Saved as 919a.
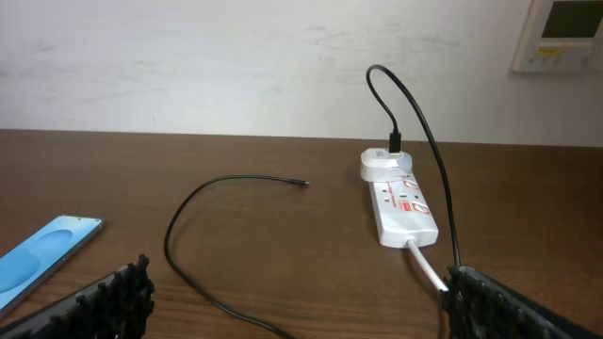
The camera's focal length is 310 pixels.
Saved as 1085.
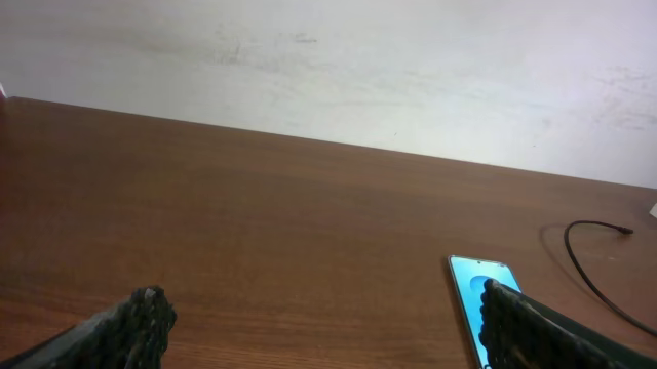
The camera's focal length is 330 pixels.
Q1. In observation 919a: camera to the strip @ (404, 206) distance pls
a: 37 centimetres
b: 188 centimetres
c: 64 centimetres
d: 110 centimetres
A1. a

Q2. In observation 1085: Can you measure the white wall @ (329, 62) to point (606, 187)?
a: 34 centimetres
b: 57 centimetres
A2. b

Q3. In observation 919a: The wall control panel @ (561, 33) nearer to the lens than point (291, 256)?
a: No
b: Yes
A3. a

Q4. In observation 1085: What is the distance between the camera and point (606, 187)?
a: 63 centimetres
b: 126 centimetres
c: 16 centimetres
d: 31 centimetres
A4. a

